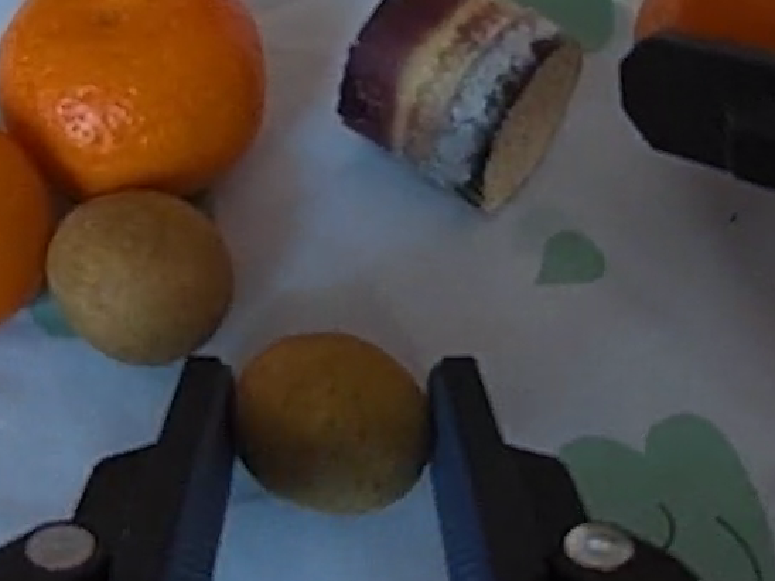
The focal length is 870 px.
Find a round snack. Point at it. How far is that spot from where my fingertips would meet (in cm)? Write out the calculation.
Where the fingertips would meet: at (326, 392), depth ≈ 13.1 cm
Round snack: at (333, 421), depth ≈ 10.5 cm
Ahead = object depth - fingertip depth = 10.5 - 13.1 = -2.6 cm
Right of the fingertips ≈ 0.1 cm
Down from the fingertips ≈ -0.3 cm
Total distance = √(ahead² + right² + down²) = √((-2.6)² + 0.1² + (-0.3)²) = 2.6 cm
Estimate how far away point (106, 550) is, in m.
0.077
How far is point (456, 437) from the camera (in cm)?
9.8
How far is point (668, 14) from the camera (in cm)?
12.4
